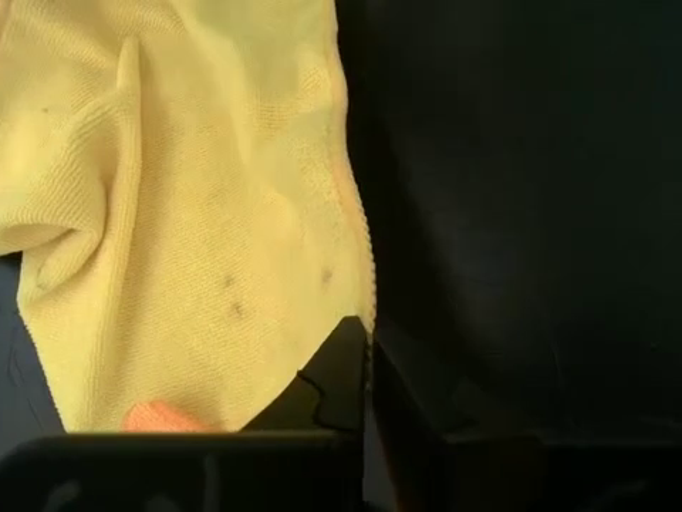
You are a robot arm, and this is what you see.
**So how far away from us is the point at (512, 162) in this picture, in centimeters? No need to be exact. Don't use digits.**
Seventeen centimetres

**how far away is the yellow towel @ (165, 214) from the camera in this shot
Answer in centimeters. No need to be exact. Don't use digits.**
Twenty-one centimetres

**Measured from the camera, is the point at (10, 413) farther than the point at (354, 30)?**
Yes

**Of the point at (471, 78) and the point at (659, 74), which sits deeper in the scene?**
The point at (471, 78)

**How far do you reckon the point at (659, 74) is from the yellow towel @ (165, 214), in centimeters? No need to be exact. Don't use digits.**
Twenty centimetres

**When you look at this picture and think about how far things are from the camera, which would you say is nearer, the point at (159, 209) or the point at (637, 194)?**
The point at (637, 194)

